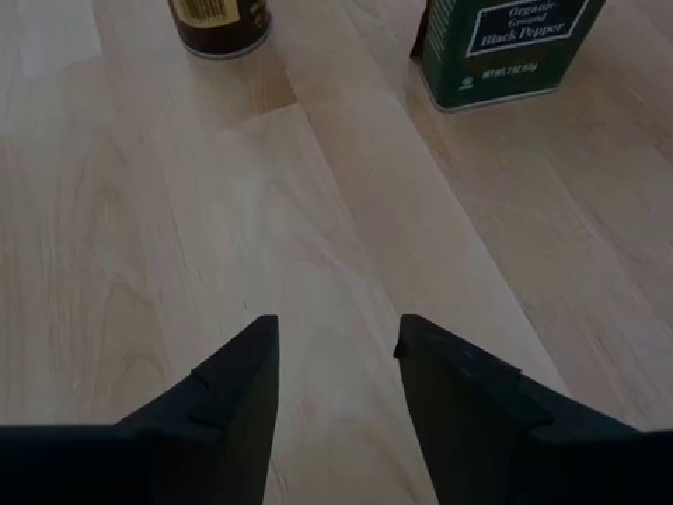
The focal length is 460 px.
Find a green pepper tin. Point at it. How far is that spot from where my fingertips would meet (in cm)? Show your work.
Where the fingertips would meet: pixel (340, 332), depth ≈ 10.9 cm
Green pepper tin: pixel (513, 51), depth ≈ 18.0 cm
Ahead = object depth − fingertip depth = 18.0 − 10.9 = 7.1 cm
Right of the fingertips ≈ 7.6 cm
Down from the fingertips ≈ -10.0 cm
Straight-line distance = √(ahead² + right² + down²) = √(7.1² + 7.6² + (-10.0)²) = 14.4 cm
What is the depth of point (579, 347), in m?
0.16
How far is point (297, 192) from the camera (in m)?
0.19
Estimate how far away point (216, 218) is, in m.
0.19
